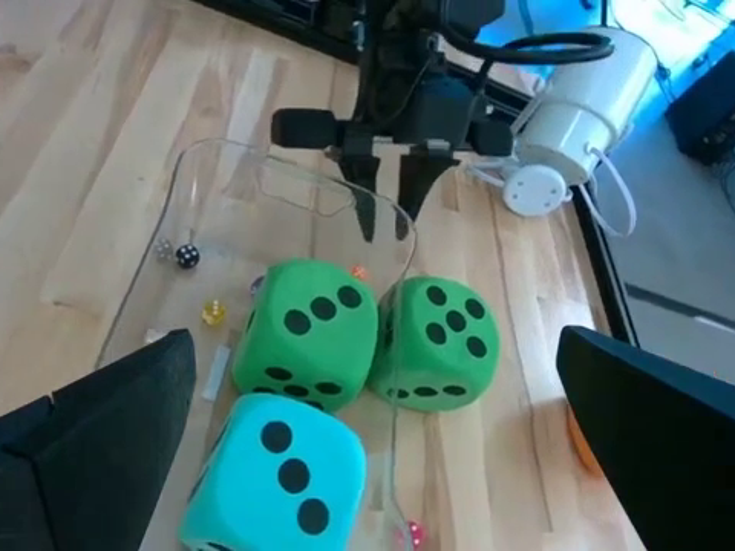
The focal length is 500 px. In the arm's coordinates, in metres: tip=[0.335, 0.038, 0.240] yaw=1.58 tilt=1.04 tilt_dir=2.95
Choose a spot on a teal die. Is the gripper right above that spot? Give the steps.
Teal die: at (276, 495)
Where the gripper would land: (250, 515)
Offset right in the image ≈ 0.011 m
Offset up in the image ≈ 0.010 m
Image right, in the arm's axes = (cos(yaw), sin(yaw)) = (cos(1.58), sin(1.58)) = (-0.009, 1.000)
Image up, in the arm's axes = (-sin(yaw), cos(yaw)) = (-1.000, -0.009)
Move = offset right * image right + offset up * image up = 0.011 * (-0.009, 1.000) + 0.010 * (-1.000, -0.009) = (-0.010, 0.011) m
New position = tip + move = (0.335, 0.038) + (-0.010, 0.011) = (0.325, 0.049) m
Length of the move = sqrt((-0.010)^2 + 0.011^2) = 0.015 m
Lined up (within 0.02 m)? 0.015 < 0.02, so yes
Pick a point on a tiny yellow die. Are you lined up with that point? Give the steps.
Tiny yellow die: at (215, 311)
Where the gripper would land: (250, 515)
Offset right in the image ≈ -0.031 m
Offset up in the image ≈ 0.152 m
Image right, in the arm's axes = (cos(yaw), sin(yaw)) = (cos(1.58), sin(1.58)) = (-0.009, 1.000)
Image up, in the arm's axes = (-sin(yaw), cos(yaw)) = (-1.000, -0.009)
Move = offset right * image right + offset up * image up = -0.031 * (-0.009, 1.000) + 0.152 * (-1.000, -0.009) = (-0.152, -0.032) m
New position = tip + move = (0.335, 0.038) + (-0.152, -0.032) = (0.183, 0.006) m
Length of the move = sqrt((-0.152)^2 + (-0.032)^2) = 0.155 m
Lined up (within 0.02 m)? 0.155 >= 0.02, so no
